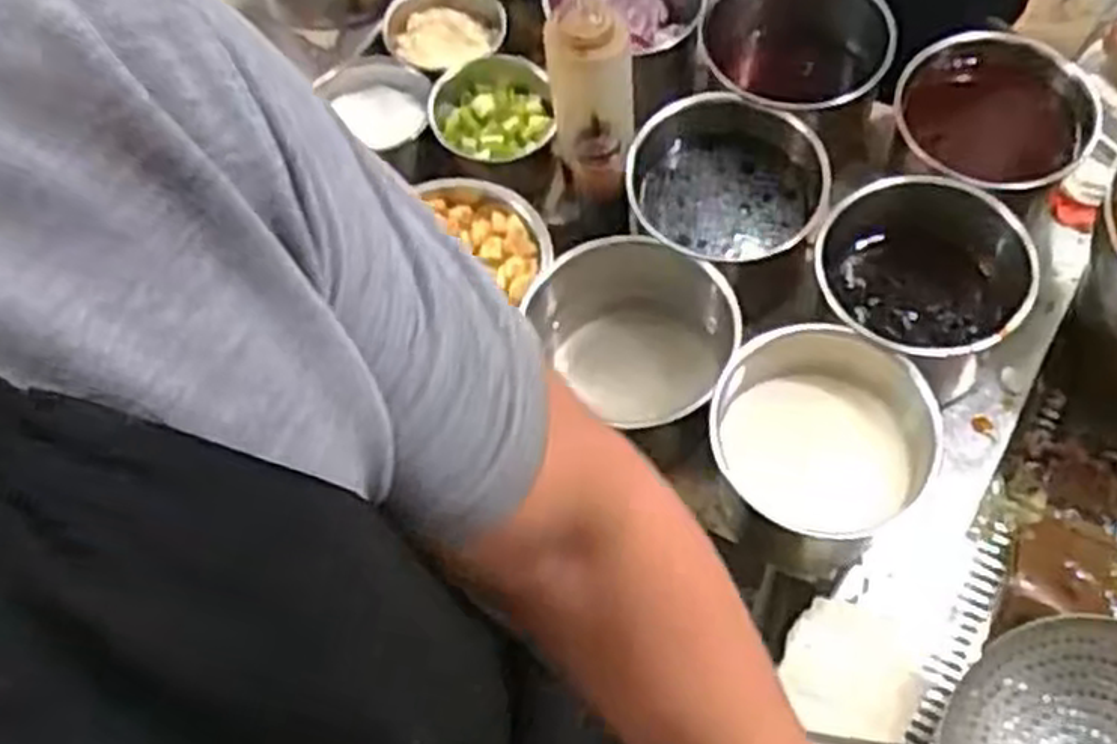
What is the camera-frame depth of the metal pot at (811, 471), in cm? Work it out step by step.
Opposite edges: (824, 323), (824, 588)
Actual span across the view: about 21.1 cm
Span in the image = 588 - 323 = 265 px
Focal length: about 1040 px
Distance = focal length * actual span / span in the image = 1040 * 21.1 / 265 = 82.8 cm
